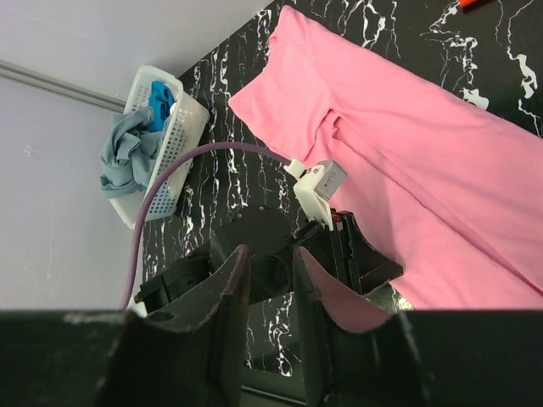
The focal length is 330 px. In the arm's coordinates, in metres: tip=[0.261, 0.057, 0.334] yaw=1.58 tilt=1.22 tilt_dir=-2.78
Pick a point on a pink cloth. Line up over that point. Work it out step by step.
Pink cloth: pixel (442, 188)
Where the gripper would land: (464, 263)
Offset right in the image ≈ -0.013 m
Offset up in the image ≈ 0.090 m
Image right, in the arm's axes = (cos(yaw), sin(yaw)) = (cos(1.58), sin(1.58)) = (-0.009, 1.000)
Image up, in the arm's axes = (-sin(yaw), cos(yaw)) = (-1.000, -0.009)
Move = offset right × image right + offset up × image up = -0.013 × (-0.009, 1.000) + 0.090 × (-1.000, -0.009) = (-0.090, -0.014) m
Goal = tip + move = (0.261, 0.057) + (-0.090, -0.014) = (0.171, 0.043) m
Length of the move = √((-0.090)² + (-0.014)²) = 0.091 m
Lined up before moving (within 0.02 m)? 0.091 ≥ 0.02, so no
